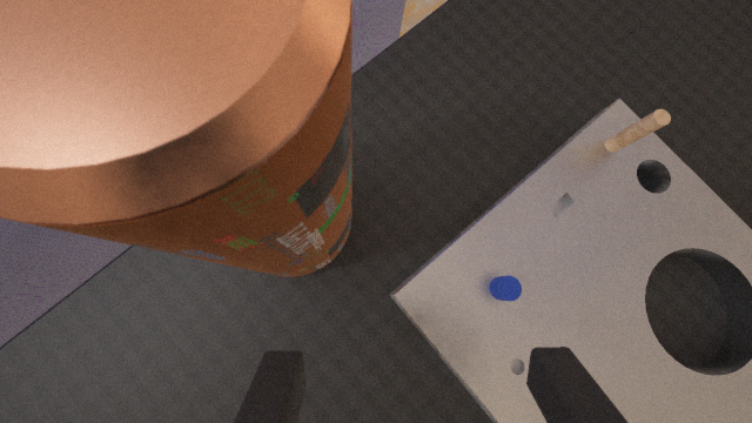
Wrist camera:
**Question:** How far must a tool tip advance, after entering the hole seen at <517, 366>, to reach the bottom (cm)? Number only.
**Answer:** 0.4

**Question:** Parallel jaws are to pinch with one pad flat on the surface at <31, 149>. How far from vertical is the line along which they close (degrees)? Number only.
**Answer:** 0

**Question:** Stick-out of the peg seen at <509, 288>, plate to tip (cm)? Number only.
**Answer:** 0.8

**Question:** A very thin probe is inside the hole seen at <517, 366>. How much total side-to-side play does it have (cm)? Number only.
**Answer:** 0.6

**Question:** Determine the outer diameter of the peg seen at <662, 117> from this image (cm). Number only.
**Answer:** 0.7

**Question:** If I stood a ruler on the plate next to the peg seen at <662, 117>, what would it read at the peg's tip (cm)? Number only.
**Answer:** 2.8

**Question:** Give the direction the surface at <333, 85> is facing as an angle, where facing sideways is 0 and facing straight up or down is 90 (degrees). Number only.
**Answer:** 2

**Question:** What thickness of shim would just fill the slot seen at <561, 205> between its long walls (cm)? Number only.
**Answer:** 0.5

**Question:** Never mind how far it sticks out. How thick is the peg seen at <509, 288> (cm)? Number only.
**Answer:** 1.0

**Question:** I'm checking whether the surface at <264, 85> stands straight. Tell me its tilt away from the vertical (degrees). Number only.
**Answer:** 46

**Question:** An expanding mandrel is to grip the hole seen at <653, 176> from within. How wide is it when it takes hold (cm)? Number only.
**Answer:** 1.7

